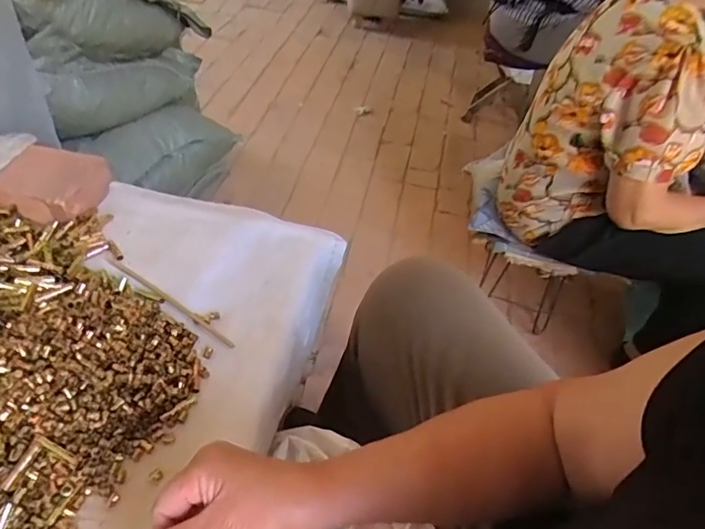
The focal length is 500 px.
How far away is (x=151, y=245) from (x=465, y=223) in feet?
3.856

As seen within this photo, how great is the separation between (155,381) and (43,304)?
149 mm

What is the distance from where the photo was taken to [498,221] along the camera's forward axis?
116.0 centimetres

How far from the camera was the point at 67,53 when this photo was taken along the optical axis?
0.844 m

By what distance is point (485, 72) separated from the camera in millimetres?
2400

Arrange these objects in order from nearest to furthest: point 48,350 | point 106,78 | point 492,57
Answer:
point 48,350 < point 106,78 < point 492,57

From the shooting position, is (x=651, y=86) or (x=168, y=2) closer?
(x=651, y=86)

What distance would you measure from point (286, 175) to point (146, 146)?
0.541 m

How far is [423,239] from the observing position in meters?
1.723

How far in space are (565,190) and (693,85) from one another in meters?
0.264

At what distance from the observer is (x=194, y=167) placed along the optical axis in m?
1.226

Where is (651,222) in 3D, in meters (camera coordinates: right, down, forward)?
(0.521, -0.074, 0.904)

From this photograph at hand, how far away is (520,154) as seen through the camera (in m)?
1.035

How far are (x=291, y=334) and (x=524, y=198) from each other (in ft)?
2.201

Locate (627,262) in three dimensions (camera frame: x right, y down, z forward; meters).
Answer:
(0.523, -0.004, 0.982)

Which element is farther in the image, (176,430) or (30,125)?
(30,125)

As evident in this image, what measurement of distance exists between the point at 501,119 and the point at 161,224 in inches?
69.07

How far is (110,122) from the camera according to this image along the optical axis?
3.424 ft

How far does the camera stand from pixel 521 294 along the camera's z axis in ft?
4.297

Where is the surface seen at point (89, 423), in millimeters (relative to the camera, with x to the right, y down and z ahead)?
(-244, 147, 448)

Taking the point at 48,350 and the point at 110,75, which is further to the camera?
the point at 110,75

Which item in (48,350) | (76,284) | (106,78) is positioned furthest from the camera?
(106,78)

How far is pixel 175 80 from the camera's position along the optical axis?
119.6 centimetres
